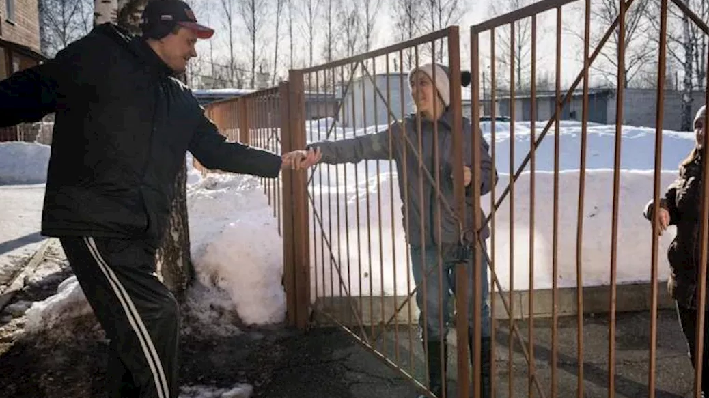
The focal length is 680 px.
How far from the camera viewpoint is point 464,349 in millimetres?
2995

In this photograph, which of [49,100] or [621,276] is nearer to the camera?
[49,100]

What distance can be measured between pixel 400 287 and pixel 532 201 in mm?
2571

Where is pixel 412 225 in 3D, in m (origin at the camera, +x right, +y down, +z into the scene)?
(0.30, 0.14, 3.49)

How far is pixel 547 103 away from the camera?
32.0 metres

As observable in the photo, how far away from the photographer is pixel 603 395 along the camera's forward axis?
11.8ft

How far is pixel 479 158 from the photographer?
289 cm

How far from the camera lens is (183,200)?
17.2ft

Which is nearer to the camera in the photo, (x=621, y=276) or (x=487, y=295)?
(x=487, y=295)

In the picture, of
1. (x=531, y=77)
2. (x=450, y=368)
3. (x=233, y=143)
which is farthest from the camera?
(x=450, y=368)

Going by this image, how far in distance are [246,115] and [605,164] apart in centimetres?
724

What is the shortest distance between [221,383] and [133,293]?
1368 millimetres

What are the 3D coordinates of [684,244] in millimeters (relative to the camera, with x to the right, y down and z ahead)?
(1501, 205, 3022)

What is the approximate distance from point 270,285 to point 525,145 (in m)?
9.56

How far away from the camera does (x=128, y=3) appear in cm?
509

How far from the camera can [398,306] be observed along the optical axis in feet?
14.9

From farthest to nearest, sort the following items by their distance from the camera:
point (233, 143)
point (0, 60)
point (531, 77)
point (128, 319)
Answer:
point (0, 60)
point (233, 143)
point (128, 319)
point (531, 77)

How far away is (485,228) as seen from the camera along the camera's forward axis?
120 inches

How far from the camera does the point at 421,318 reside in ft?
11.8

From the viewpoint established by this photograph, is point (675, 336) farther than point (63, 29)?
No

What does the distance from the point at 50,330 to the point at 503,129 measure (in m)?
15.6

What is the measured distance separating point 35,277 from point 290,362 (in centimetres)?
350

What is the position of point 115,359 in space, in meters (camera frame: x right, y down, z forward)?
(-1.05, 0.71, 3.03)
